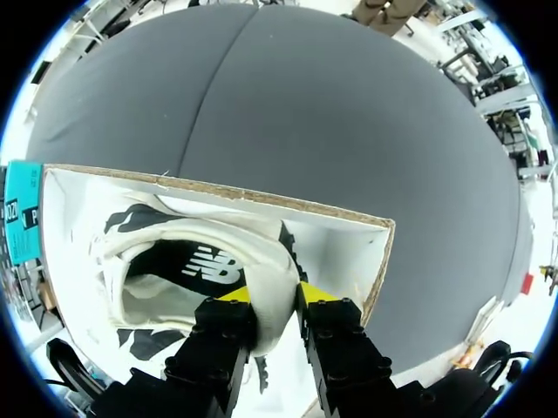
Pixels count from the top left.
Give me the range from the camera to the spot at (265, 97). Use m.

0.181 m.

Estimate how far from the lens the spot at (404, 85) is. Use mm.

190 mm.

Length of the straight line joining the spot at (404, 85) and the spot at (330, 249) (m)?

0.288 m.

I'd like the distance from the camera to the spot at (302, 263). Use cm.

16.7 cm.

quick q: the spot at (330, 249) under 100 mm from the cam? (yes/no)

No.

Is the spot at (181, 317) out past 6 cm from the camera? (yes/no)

Yes.

